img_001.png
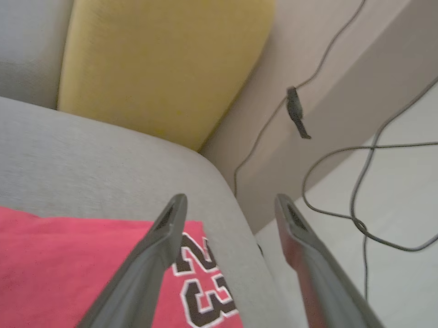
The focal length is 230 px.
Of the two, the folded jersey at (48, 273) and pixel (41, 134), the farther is pixel (41, 134).
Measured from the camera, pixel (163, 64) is 38.9 cm away.
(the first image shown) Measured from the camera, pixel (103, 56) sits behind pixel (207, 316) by 18.3 cm.
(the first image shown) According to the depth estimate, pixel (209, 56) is 40.6 cm from the camera.
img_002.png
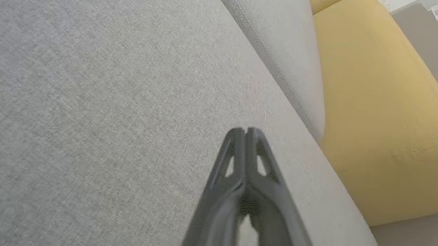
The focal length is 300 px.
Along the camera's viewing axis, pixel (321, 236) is 38.7 cm out.
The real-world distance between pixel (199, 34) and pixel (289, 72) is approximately 43.6 cm.
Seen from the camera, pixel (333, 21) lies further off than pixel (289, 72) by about 70.5 cm.
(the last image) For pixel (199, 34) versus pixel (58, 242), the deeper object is pixel (199, 34).
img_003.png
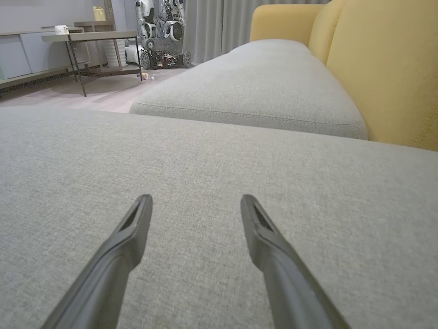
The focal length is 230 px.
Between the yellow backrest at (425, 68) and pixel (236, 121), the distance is 31.7 cm.
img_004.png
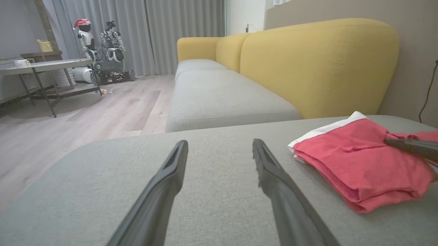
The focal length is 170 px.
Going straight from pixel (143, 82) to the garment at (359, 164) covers 311.8 cm.
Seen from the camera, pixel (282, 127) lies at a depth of 45.6 cm.
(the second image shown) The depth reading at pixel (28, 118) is 15.6 cm.
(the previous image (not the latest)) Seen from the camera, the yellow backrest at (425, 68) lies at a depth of 38.9 cm.
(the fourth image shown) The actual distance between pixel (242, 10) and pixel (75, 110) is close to 232.9 cm.
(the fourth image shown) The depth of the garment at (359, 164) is 24.2 cm.
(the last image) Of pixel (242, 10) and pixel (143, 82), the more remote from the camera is pixel (143, 82).
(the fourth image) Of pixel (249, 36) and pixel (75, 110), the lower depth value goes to pixel (249, 36).
